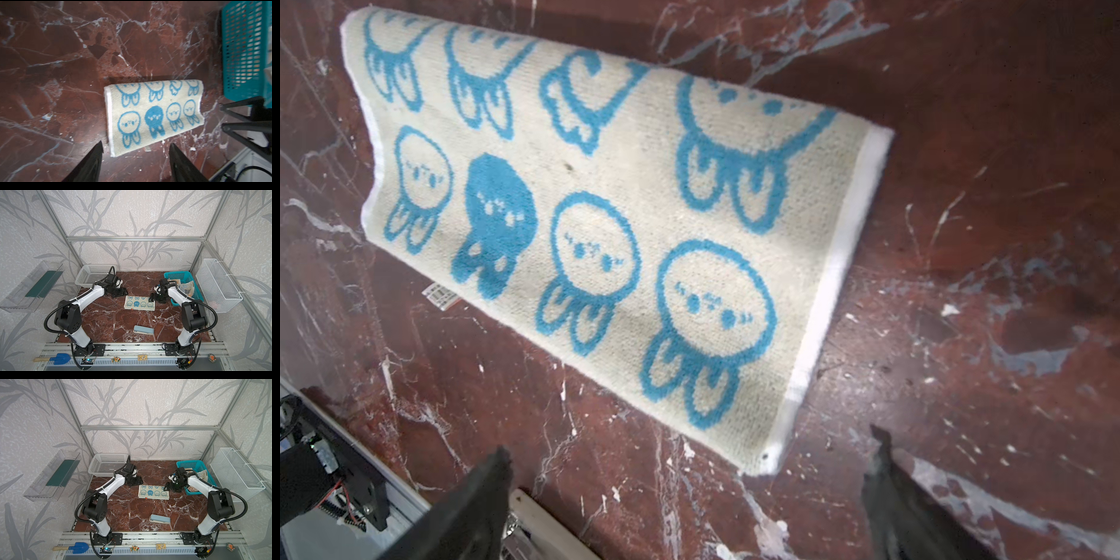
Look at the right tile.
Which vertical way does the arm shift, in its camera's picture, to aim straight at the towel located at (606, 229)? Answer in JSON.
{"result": "up"}
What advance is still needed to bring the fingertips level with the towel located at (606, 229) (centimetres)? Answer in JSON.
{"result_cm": 9.3}
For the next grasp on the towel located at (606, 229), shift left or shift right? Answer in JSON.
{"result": "left"}
